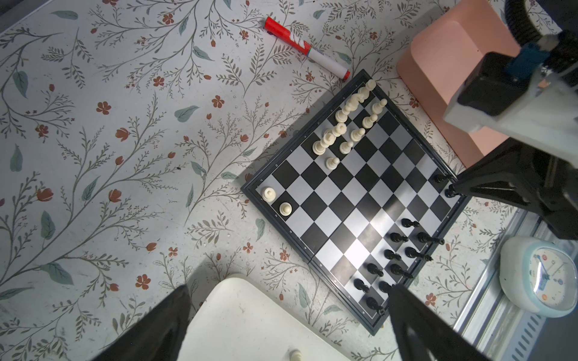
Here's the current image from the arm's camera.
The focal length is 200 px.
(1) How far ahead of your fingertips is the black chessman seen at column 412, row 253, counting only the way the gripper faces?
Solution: About 14.2 cm, forward only.
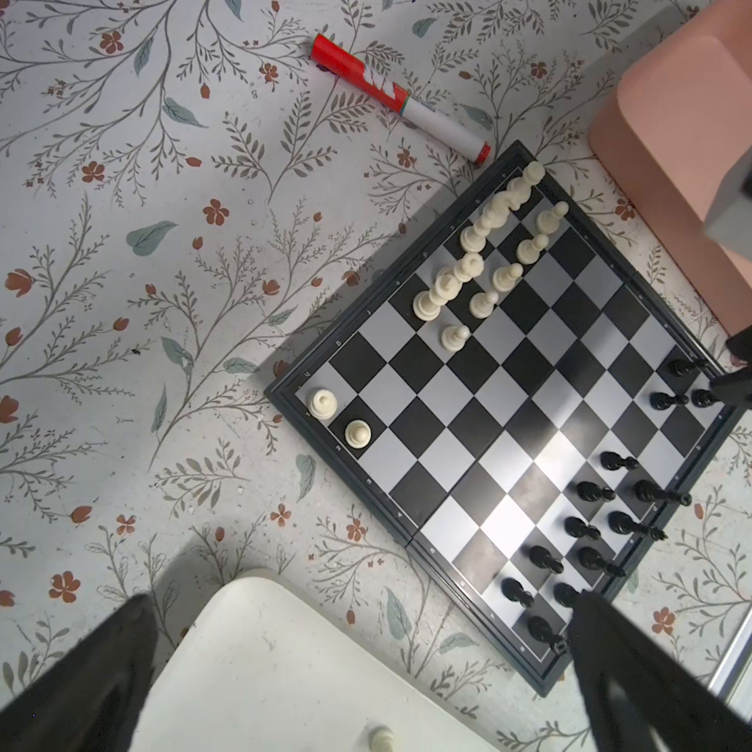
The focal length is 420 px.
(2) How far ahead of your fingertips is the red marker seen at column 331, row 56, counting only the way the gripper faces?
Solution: About 30.2 cm, forward only.
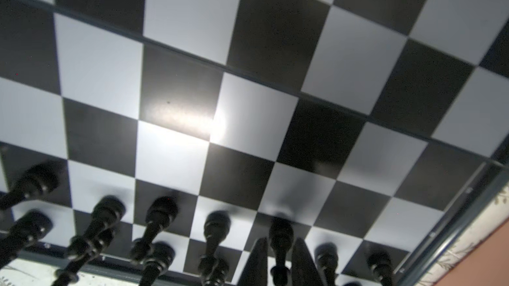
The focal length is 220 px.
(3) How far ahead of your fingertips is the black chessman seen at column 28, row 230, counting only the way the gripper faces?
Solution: About 0.7 cm, forward only.
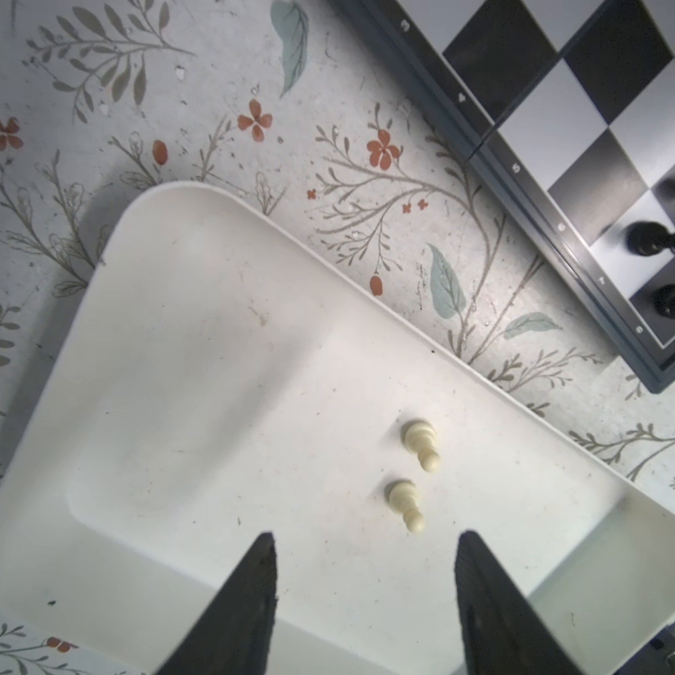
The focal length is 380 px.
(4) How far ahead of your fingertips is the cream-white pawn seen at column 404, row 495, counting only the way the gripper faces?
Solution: About 6.9 cm, forward only.
